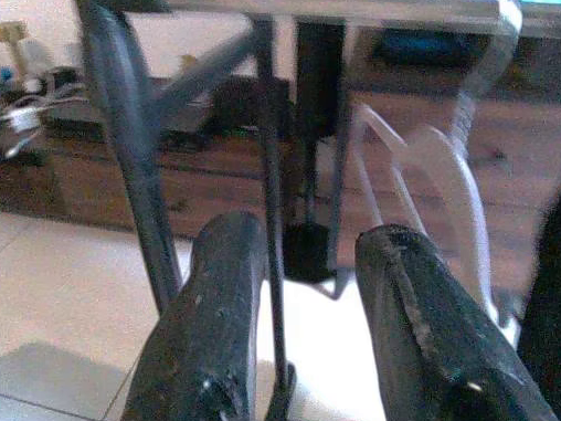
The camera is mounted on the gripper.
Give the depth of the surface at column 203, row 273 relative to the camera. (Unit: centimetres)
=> 7.5 centimetres
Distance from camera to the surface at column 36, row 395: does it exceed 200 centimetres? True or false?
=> false
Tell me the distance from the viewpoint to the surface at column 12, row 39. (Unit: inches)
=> 45.4 inches
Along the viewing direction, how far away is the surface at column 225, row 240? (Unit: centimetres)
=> 8.6 centimetres
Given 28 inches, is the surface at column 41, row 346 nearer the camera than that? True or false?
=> false
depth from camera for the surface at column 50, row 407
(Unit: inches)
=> 33.5 inches
